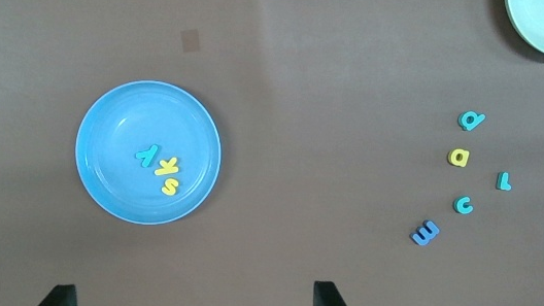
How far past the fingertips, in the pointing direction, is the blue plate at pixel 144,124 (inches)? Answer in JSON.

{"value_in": 15.7}

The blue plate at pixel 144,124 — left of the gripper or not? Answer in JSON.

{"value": true}

